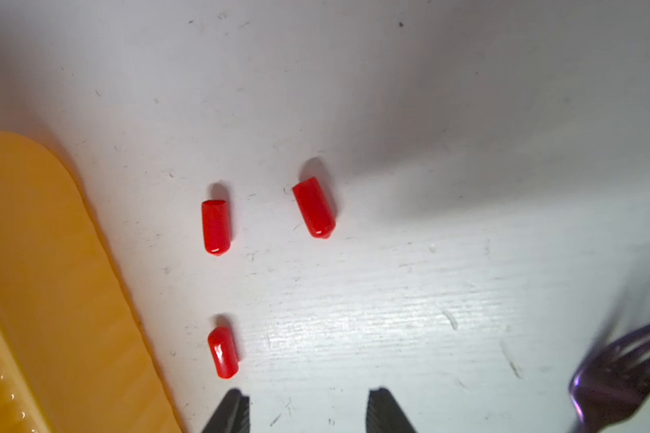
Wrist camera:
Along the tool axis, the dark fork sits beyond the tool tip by 0.028 m.
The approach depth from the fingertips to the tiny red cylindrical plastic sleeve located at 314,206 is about 0.064 m.
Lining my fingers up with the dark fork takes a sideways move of 0.119 m right.
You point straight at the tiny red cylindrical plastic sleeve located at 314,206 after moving 0.004 m right and 0.026 m up.
